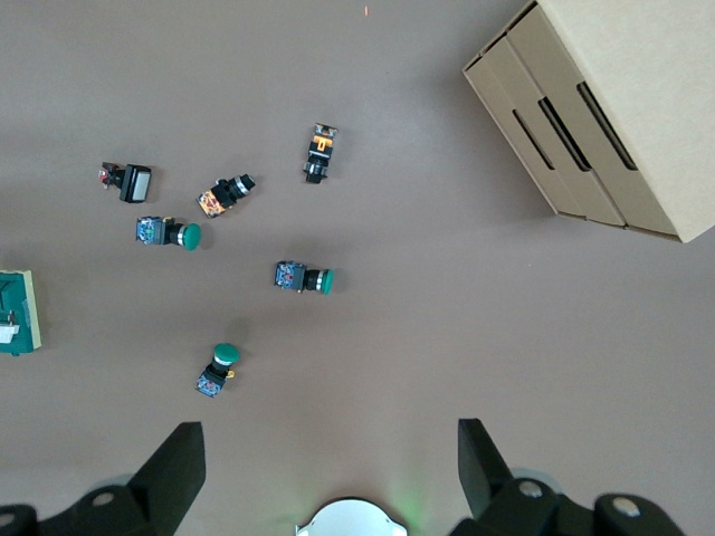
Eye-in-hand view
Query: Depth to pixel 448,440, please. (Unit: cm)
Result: 69.9 centimeters
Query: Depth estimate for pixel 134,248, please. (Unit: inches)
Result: 24.6 inches
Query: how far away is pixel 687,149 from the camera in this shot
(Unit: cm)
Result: 35.4 centimeters
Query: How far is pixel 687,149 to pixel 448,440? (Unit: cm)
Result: 52.6 centimeters
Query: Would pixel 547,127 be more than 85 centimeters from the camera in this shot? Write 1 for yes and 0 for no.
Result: 0
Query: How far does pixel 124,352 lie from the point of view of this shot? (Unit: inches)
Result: 26.1 inches
